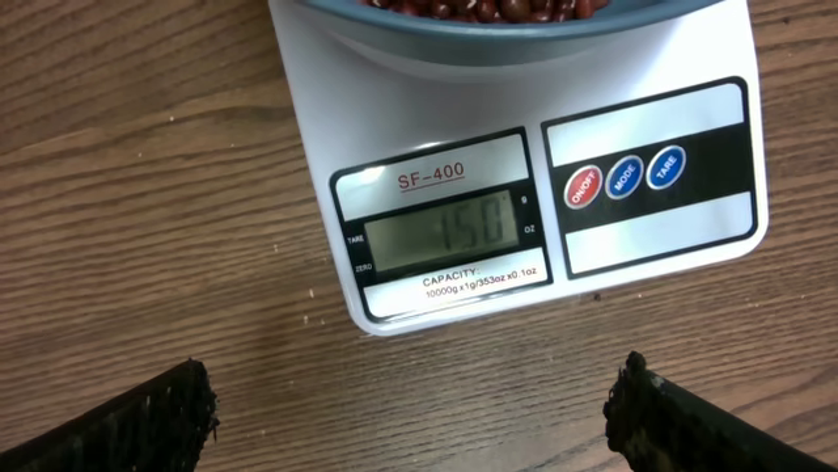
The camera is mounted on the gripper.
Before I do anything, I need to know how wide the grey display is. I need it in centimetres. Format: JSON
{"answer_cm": 1.8}
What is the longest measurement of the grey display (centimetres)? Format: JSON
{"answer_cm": 5.0}
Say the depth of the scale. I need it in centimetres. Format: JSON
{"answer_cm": 14.6}
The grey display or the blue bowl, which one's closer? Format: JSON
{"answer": "blue bowl"}
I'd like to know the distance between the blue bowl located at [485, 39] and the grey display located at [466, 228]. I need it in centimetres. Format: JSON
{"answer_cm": 8.9}
